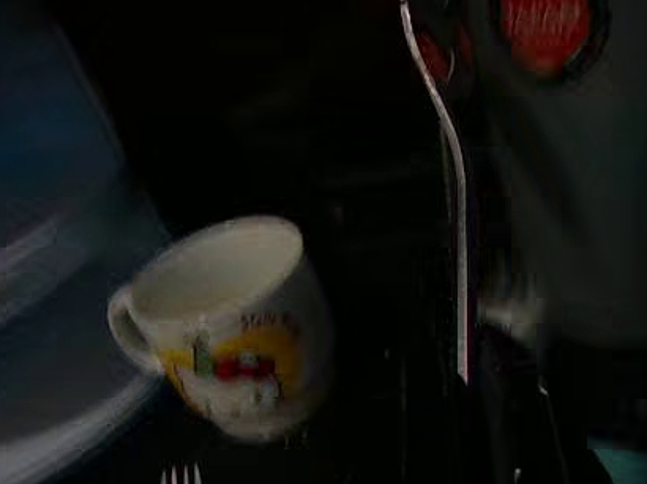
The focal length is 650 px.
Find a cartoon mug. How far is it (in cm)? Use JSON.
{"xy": [226, 312], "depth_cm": 26.6}
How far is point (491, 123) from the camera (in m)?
0.278
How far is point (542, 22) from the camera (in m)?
0.228
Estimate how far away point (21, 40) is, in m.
0.319
